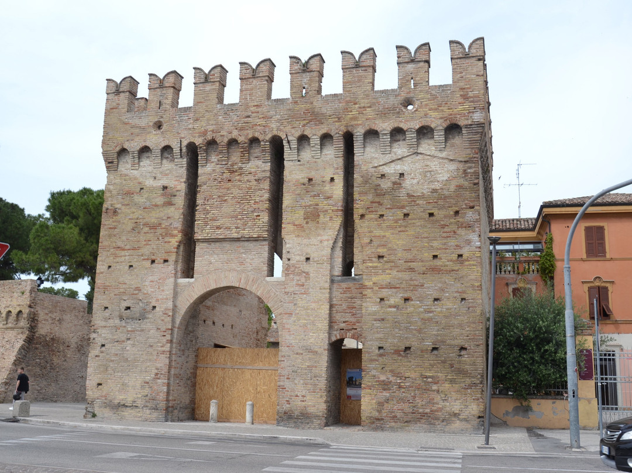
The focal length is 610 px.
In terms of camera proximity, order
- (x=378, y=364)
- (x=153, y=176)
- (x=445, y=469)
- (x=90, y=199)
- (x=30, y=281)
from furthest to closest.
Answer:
(x=90, y=199) → (x=30, y=281) → (x=153, y=176) → (x=378, y=364) → (x=445, y=469)

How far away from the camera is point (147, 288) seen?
682 inches

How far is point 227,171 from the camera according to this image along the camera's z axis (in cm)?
1748

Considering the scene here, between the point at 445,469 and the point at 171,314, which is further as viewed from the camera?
the point at 171,314

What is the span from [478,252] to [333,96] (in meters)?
5.82

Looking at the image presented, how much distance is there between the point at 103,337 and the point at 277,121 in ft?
25.8

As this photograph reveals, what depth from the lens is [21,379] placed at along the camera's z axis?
57.0ft

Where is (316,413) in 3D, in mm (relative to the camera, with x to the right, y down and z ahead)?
(7, 4385, 15188)

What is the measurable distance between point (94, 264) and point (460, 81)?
62.5ft

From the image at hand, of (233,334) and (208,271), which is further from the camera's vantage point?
(233,334)

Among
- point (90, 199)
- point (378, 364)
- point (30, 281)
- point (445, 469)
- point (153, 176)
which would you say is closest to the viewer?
point (445, 469)

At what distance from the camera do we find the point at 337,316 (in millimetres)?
15742

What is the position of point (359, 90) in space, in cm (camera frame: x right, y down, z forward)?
(117, -397, 1669)

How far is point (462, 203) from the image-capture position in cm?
1539

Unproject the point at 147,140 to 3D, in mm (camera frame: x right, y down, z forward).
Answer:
(-5021, -2873, 18297)

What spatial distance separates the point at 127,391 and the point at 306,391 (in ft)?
16.9

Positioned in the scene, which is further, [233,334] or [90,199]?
[90,199]

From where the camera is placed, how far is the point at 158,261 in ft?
57.1

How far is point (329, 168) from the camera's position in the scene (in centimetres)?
1662

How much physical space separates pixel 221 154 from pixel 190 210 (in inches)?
75.7

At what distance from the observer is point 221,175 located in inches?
690

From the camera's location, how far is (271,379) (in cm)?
1712

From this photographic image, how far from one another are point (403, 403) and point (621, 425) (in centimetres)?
720
